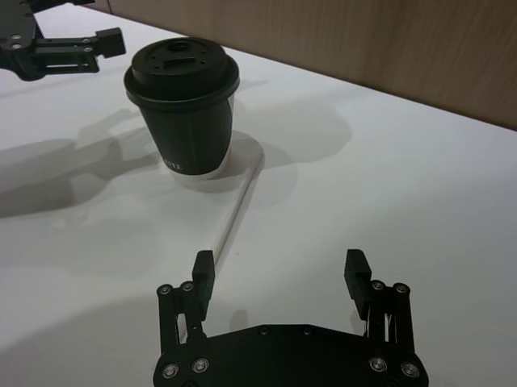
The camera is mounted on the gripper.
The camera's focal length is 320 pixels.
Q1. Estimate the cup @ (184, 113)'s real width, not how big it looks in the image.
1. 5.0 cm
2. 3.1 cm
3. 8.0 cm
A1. 3. 8.0 cm

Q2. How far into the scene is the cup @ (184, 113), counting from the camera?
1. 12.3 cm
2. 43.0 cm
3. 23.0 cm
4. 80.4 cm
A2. 3. 23.0 cm

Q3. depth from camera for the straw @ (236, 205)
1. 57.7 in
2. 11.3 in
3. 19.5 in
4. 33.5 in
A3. 2. 11.3 in

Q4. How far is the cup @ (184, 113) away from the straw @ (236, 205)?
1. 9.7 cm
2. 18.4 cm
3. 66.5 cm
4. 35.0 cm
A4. 1. 9.7 cm

